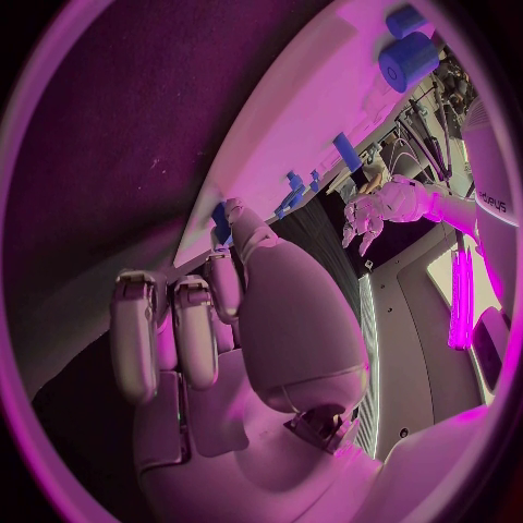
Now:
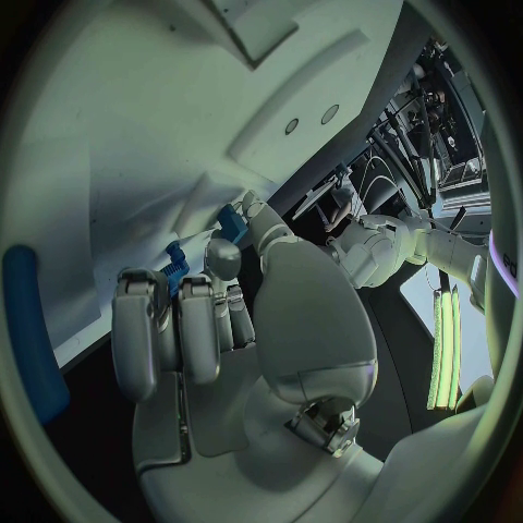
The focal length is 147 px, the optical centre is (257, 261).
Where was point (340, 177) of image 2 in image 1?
[371, 153]
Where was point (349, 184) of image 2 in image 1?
[379, 160]
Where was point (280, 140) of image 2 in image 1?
[360, 132]
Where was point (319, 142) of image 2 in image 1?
[369, 130]
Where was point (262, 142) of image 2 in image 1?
[357, 132]
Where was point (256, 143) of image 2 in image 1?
[356, 133]
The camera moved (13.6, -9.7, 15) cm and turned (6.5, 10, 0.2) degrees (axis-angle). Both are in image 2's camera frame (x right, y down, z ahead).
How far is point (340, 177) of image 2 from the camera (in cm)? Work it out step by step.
In image 1: (371, 153)
Lens distortion: too large to triangulate
Depth by eye ≈ 118.3 cm
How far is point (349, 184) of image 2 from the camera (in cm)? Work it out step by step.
In image 1: (379, 160)
Lens distortion: too large to triangulate
Depth by eye ≈ 134.8 cm
